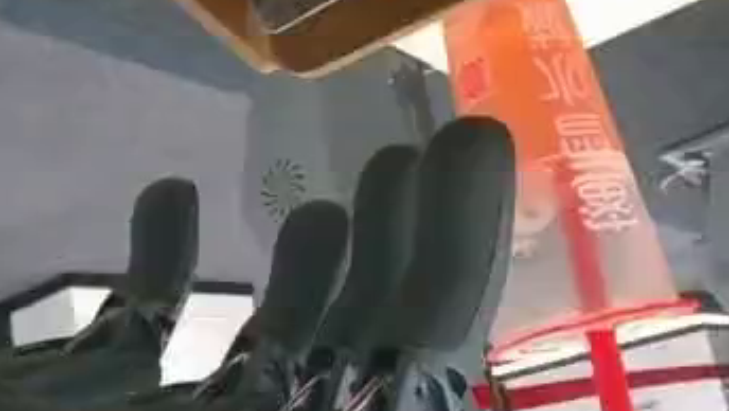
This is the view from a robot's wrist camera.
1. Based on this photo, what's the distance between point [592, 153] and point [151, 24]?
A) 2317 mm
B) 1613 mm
B) 1613 mm
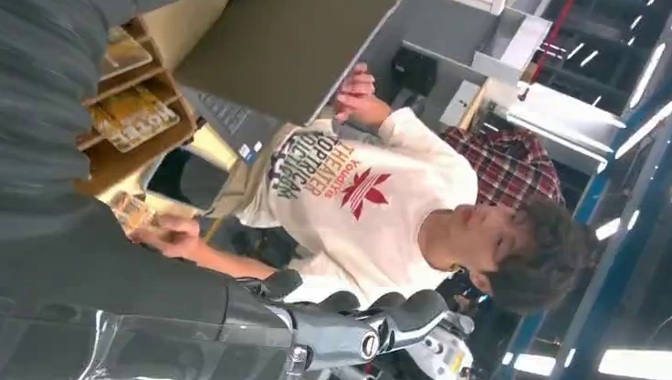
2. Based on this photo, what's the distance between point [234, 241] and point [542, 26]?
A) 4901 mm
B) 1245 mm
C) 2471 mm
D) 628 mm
A) 4901 mm
